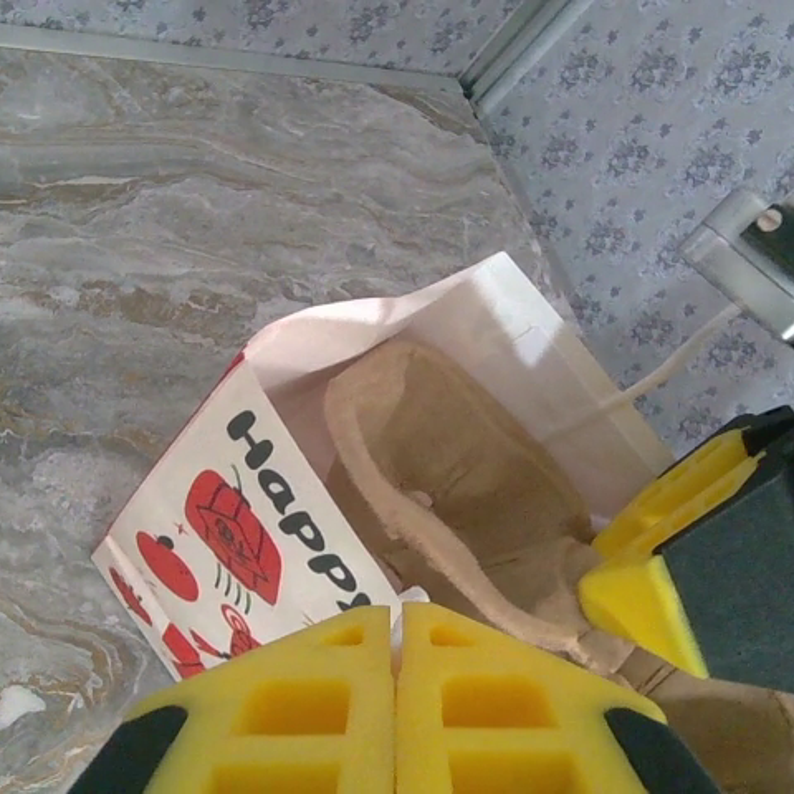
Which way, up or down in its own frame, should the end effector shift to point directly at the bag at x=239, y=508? down
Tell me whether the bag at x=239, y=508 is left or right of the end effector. left
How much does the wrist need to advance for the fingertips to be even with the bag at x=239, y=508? 10.1 cm
